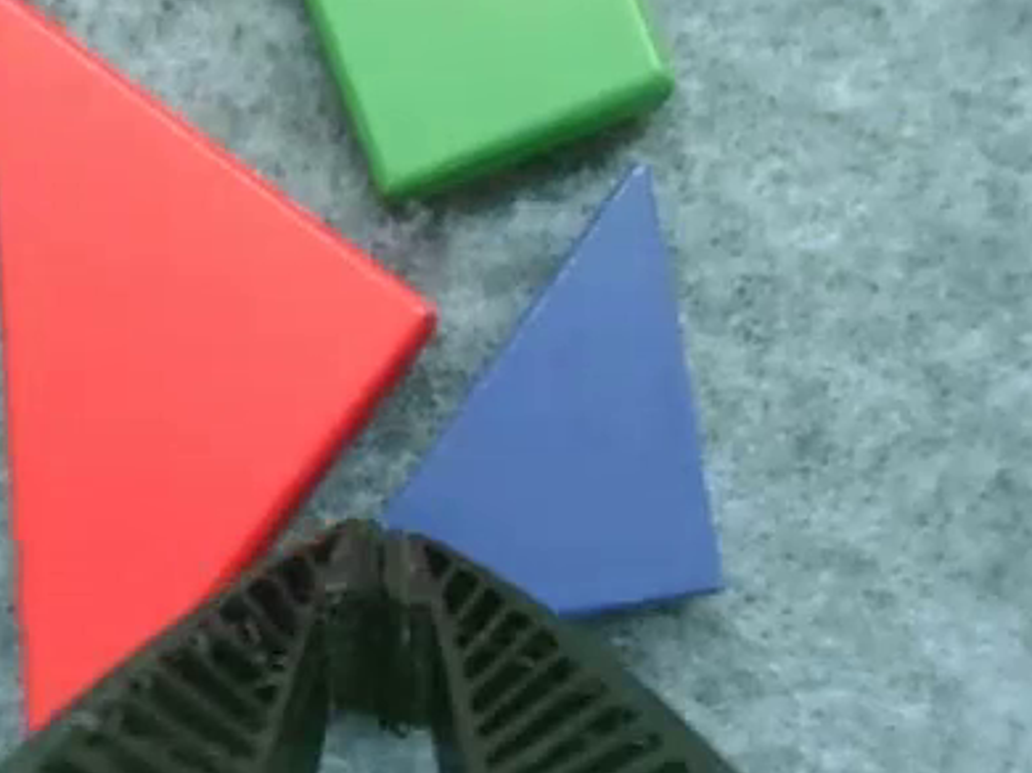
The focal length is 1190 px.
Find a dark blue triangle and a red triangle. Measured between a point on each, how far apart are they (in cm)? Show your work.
Dark blue triangle: at (564, 475), depth: about 12.5 cm
Red triangle: at (199, 342), depth: about 13.0 cm
Difference across the image: about 4.2 cm
Depth difference = 13.0 - 12.5 = 0.5 cm
Distance = sqrt(difference across the image^2 + depth difference^2) = sqrt(4.2^2 + 0.5^2) = 4.2 cm
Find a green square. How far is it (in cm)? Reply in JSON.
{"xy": [480, 22], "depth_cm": 13.3}
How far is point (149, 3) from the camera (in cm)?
14.6
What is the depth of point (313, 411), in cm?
12.8
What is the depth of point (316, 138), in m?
0.142
